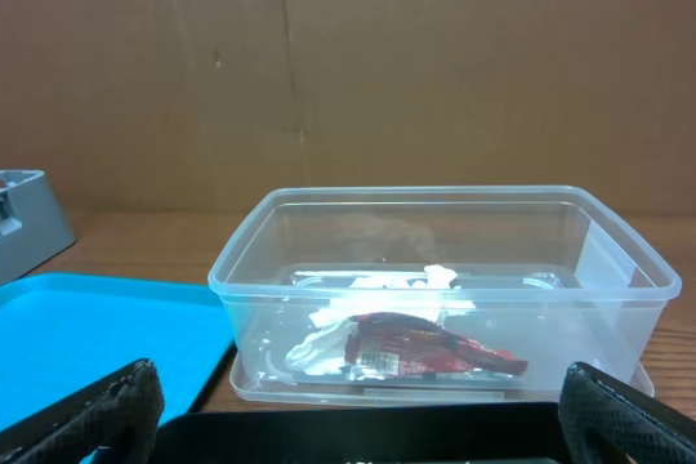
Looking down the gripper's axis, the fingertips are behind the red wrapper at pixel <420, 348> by 7 in.
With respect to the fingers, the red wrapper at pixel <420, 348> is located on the right.
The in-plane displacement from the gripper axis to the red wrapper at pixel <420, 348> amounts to 2 in to the right and 5 in down.
